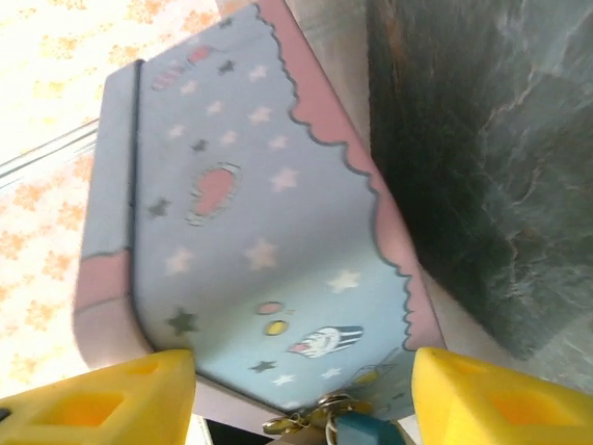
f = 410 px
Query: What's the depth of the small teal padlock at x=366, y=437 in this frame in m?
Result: Somewhere near 0.12 m.
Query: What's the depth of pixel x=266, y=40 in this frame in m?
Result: Pixel x=266, y=40 sits about 0.13 m away.
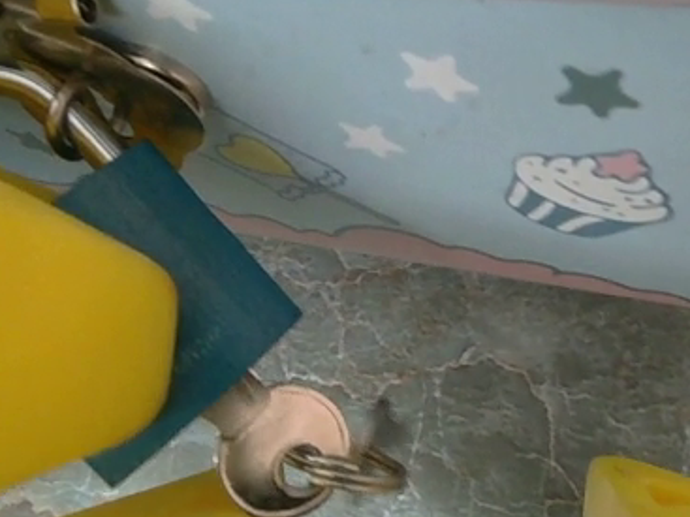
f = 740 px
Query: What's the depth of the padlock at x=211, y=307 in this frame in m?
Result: Somewhere near 0.07 m.
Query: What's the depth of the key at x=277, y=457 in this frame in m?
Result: The key at x=277, y=457 sits about 0.08 m away.
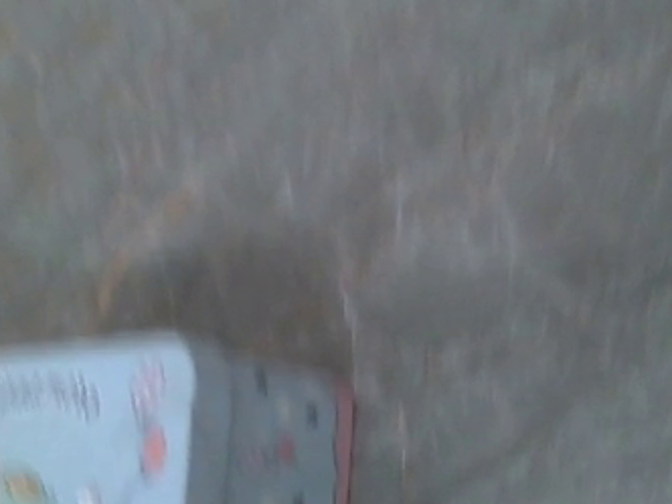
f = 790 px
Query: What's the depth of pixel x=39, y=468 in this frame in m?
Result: Somewhere near 0.26 m.
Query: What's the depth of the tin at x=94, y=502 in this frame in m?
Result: The tin at x=94, y=502 sits about 0.24 m away.
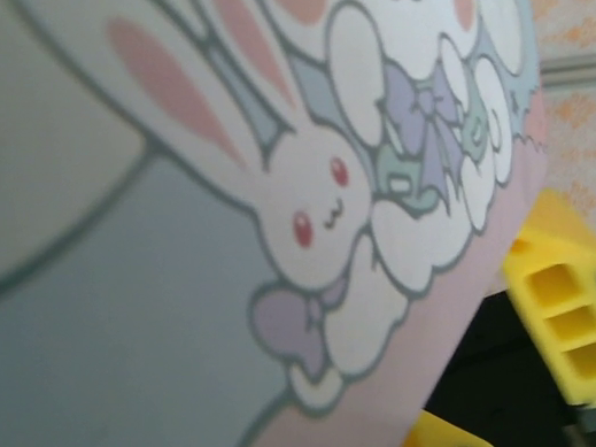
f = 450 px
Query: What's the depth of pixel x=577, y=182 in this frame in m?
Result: Somewhere near 0.65 m.
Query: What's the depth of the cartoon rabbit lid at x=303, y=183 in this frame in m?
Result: The cartoon rabbit lid at x=303, y=183 sits about 0.05 m away.
